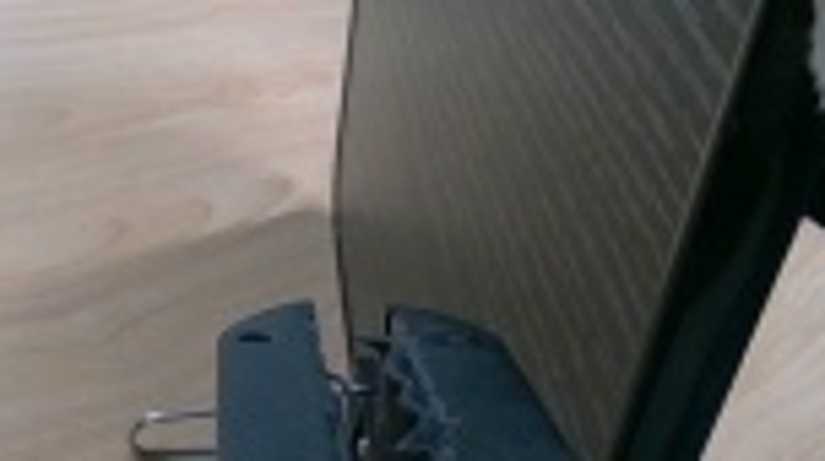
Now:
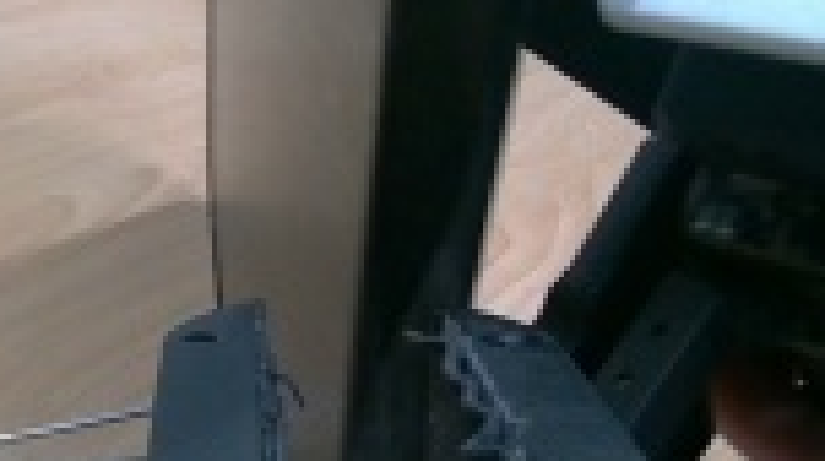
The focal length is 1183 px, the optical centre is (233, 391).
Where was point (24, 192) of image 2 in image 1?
[165, 191]
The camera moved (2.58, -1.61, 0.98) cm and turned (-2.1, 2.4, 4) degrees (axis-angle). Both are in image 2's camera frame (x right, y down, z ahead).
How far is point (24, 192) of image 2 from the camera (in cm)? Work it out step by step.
Same point in image 1: (165, 191)
Lens distortion: small
Corrected for the turn = (165, 191) rotated by (2.1, -2.4, -4) degrees = (99, 152)
Parallax in x = 99 - 24 = 75 px
Pixels from centre = 99 - 233 = -134 px
Depth = (focal length · move right - pixels from centre · move ahead) / parallax = (1183 · 2.58 - (-134) · 0.98) / 75 = (3052.14 - (-131.32)) / 75 = 3183.46 / 75 = 42.4 cm
